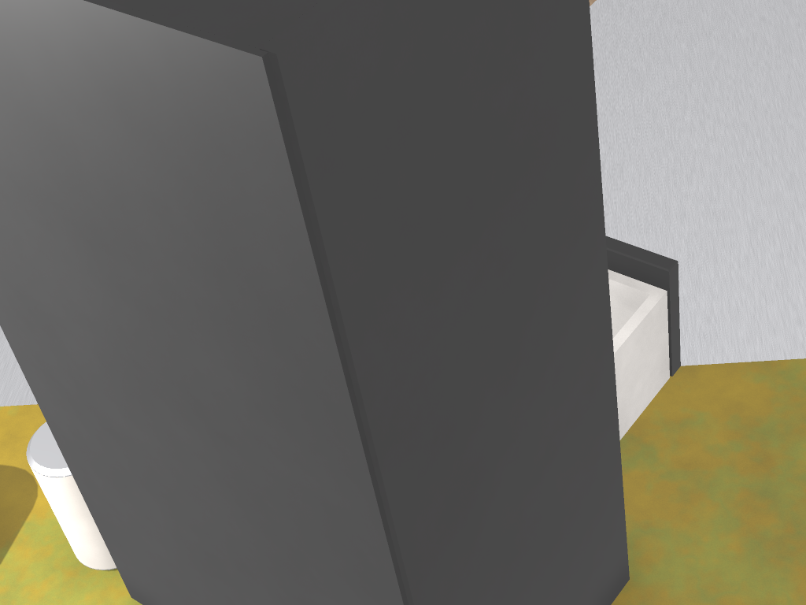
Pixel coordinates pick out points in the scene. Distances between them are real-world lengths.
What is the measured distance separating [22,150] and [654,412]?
0.608 meters

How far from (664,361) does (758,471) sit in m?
0.161

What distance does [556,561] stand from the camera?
0.894 meters

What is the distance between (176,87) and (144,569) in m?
0.527

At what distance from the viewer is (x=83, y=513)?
104.2 centimetres

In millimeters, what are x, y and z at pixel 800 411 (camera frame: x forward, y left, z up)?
(1106, -316, -87)

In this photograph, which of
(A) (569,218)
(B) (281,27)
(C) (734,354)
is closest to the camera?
(B) (281,27)

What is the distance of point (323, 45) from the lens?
539 millimetres

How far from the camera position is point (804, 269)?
2.306 meters

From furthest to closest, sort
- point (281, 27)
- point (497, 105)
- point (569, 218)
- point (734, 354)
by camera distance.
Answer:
1. point (734, 354)
2. point (569, 218)
3. point (497, 105)
4. point (281, 27)

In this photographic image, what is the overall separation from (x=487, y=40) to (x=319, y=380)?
0.175 m

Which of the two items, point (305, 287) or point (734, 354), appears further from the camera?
point (734, 354)

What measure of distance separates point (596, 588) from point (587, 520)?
0.078 meters

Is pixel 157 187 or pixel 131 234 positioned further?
pixel 131 234

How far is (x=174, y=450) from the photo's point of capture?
0.824 metres

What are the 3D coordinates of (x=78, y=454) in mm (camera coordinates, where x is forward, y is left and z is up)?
(938, 219, -103)

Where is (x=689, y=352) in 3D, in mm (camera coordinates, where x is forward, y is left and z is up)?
(2207, -454, -79)

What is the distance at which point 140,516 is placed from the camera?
3.077 feet

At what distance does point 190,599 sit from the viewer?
98.2 centimetres

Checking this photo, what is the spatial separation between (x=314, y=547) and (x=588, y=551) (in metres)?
0.232

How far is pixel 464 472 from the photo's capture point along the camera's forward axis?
2.464 ft

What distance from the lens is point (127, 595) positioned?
107.4 centimetres

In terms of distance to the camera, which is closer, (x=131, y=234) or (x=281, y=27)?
(x=281, y=27)
